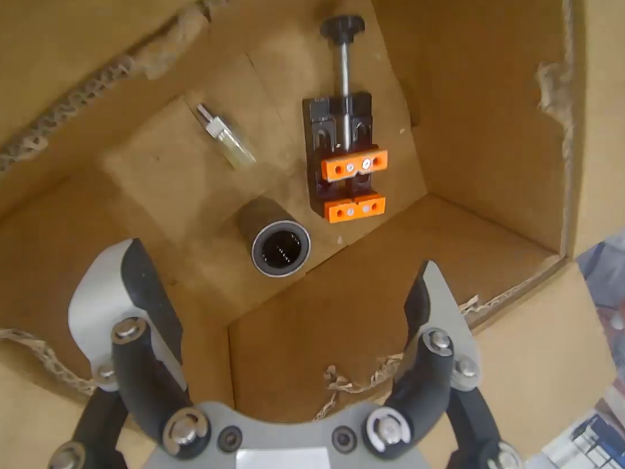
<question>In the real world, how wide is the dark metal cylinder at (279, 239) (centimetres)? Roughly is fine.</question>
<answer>~4 centimetres</answer>
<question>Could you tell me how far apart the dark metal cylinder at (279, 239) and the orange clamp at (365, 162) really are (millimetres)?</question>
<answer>~98 millimetres</answer>
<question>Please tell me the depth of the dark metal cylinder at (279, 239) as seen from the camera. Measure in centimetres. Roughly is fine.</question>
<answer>~24 centimetres</answer>
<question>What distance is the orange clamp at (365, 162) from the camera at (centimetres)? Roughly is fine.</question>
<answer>~23 centimetres</answer>
